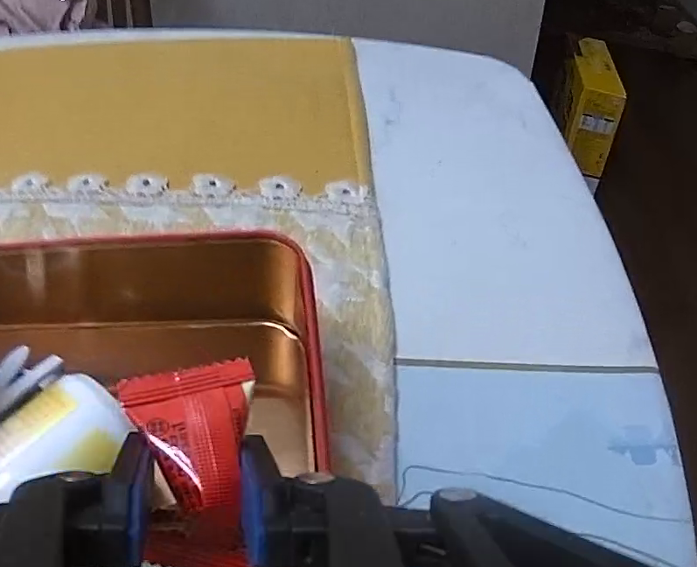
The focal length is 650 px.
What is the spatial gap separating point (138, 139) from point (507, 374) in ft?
0.80

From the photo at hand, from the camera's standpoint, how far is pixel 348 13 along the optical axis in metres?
1.14

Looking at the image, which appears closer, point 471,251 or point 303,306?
point 303,306

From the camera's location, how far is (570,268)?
32.4 cm

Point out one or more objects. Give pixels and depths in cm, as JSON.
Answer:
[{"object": "red snack packet", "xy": [199, 427], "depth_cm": 13.7}, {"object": "white table", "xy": [475, 155], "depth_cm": 37.8}]

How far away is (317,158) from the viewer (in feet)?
1.18

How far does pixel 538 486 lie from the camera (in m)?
0.24

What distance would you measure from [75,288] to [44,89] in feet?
0.76

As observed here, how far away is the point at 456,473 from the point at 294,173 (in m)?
0.18

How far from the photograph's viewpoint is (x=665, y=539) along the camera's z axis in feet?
0.75

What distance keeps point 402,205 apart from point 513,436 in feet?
0.46

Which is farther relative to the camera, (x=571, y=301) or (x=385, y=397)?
(x=571, y=301)

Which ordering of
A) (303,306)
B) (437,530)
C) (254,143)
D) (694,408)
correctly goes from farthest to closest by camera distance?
(694,408) → (254,143) → (303,306) → (437,530)

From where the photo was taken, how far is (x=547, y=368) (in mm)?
281

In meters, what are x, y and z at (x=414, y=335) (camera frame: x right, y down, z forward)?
(0.029, 0.023, 0.288)

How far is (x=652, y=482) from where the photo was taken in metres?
0.25

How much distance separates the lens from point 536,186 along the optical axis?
1.195 feet

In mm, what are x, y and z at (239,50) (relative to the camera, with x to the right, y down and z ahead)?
(-72, -166, 438)
